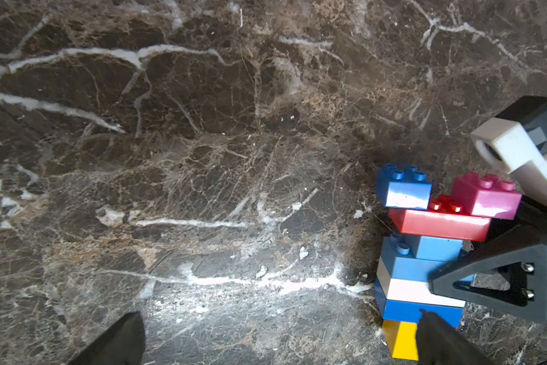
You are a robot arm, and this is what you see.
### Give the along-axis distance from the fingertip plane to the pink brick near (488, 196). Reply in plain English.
10.6 cm along the approach axis.

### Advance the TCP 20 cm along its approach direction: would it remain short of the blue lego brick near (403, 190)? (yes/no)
no

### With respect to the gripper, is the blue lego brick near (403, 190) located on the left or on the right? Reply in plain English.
Right, no doubt.

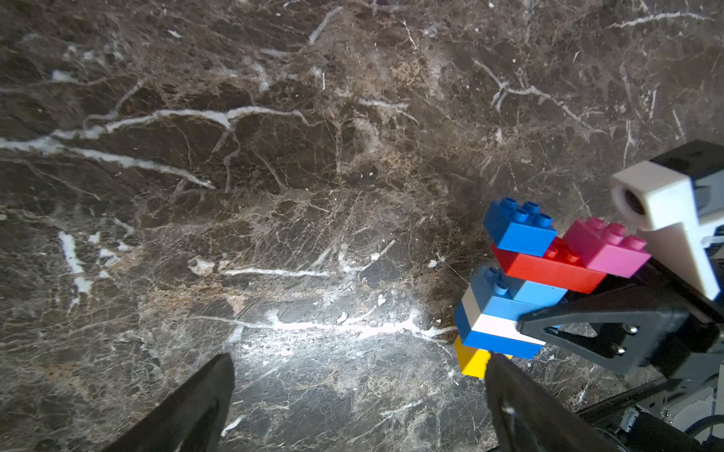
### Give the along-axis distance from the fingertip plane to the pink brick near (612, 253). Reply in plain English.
7.6 cm along the approach axis.

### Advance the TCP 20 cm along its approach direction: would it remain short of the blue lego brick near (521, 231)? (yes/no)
no

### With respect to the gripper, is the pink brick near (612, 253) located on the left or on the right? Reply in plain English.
Right, no doubt.

